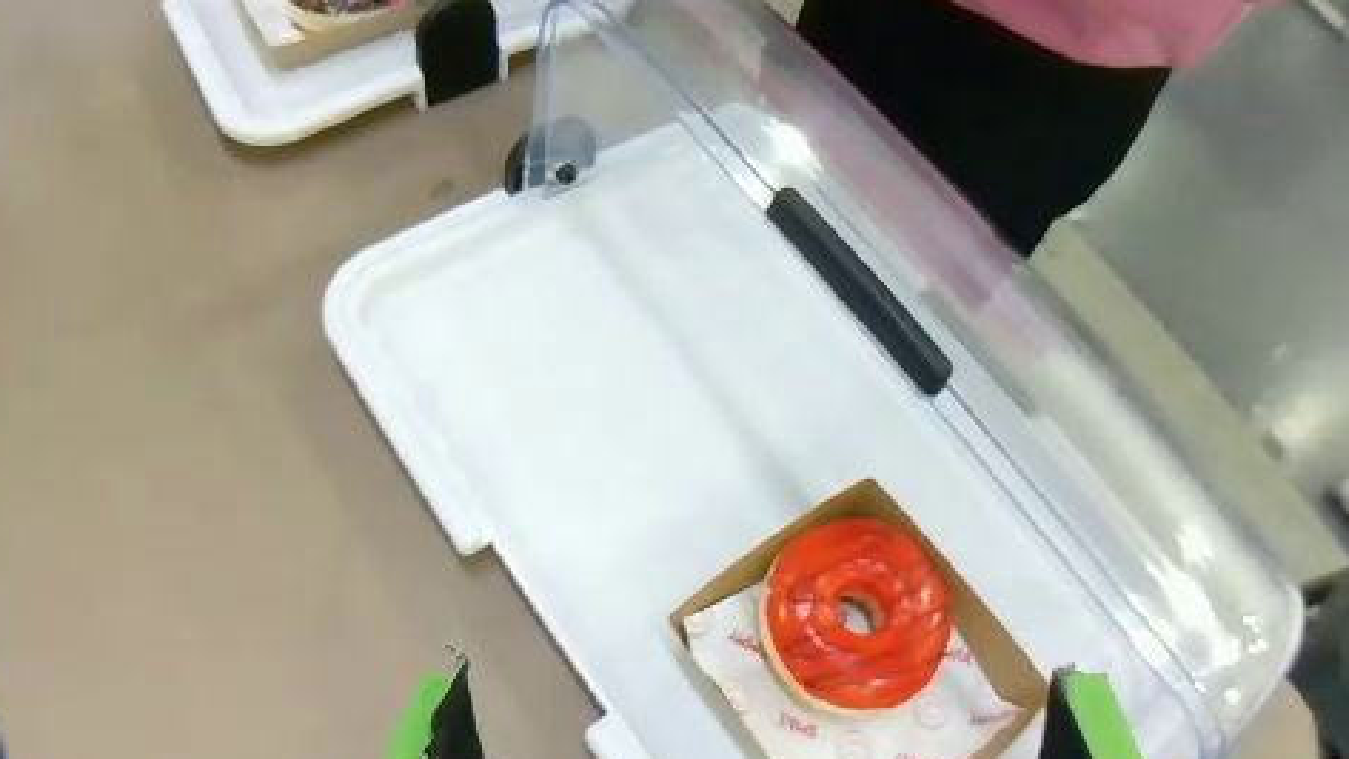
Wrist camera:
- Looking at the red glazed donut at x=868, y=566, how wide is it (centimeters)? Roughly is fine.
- 9 cm
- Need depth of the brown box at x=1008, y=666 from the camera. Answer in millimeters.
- 485 mm
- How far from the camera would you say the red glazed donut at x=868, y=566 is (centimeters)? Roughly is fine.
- 48 cm
